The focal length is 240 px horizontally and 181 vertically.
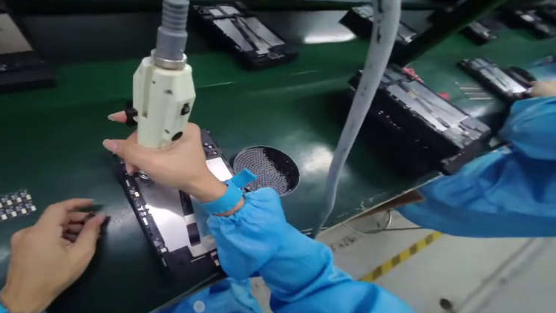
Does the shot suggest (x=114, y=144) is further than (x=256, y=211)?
No

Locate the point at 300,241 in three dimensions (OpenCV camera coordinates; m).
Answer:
(0.023, 0.125, 0.271)

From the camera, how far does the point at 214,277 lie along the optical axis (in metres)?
0.279

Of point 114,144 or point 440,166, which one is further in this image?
point 440,166

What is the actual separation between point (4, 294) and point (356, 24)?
110.8 cm

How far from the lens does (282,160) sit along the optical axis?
42.4 centimetres

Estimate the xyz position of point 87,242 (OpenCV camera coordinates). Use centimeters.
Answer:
(-19.0, 11.7, 18.9)

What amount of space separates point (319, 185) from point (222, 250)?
256mm

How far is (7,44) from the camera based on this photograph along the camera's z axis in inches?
10.57

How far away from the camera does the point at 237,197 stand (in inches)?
9.52

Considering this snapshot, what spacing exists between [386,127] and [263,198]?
35.3cm

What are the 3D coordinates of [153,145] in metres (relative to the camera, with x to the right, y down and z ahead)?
(-0.103, -0.013, 0.179)

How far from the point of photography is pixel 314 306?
241mm

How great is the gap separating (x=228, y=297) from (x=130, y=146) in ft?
1.251

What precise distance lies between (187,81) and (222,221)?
18.3 centimetres

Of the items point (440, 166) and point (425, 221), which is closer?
point (440, 166)

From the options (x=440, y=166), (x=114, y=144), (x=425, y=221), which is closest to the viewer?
(x=114, y=144)

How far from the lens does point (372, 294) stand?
0.247 m

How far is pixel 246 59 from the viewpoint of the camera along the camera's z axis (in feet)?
1.663

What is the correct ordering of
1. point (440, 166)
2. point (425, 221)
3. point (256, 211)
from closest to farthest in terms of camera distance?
point (256, 211) → point (440, 166) → point (425, 221)

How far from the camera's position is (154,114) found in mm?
149

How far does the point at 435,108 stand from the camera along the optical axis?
555 millimetres

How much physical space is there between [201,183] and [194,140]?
0.055 m
